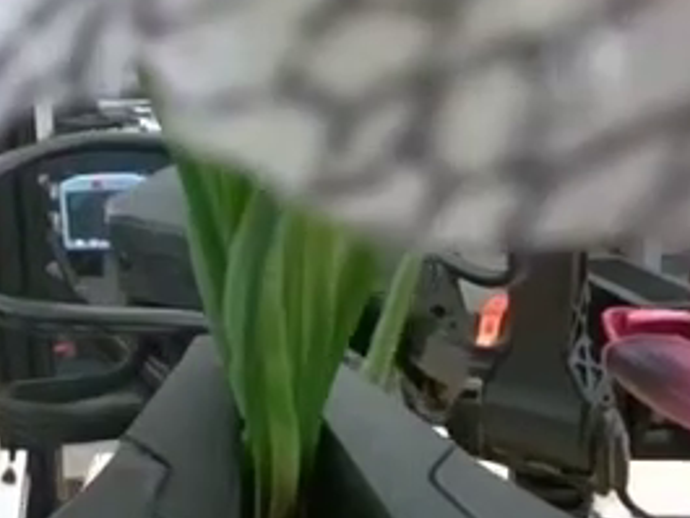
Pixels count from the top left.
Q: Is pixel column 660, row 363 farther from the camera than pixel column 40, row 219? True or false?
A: false
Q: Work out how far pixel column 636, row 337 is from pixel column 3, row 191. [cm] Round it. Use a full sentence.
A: A string stretched from pixel column 636, row 337 to pixel column 3, row 191 would measure 39 centimetres.
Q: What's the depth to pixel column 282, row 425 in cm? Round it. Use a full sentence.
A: In this image, the depth of pixel column 282, row 425 is roughly 8 centimetres.
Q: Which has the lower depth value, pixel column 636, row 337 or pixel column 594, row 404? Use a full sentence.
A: Of pixel column 636, row 337 and pixel column 594, row 404, nearest the camera position is pixel column 636, row 337.
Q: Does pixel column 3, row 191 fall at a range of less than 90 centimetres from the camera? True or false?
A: true
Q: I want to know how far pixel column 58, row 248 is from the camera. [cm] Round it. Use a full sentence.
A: Relative to the camera, pixel column 58, row 248 sits at a depth of 53 centimetres.
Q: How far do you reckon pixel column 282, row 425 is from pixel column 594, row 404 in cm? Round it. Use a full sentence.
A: As the crow flies, pixel column 282, row 425 to pixel column 594, row 404 is 53 centimetres.
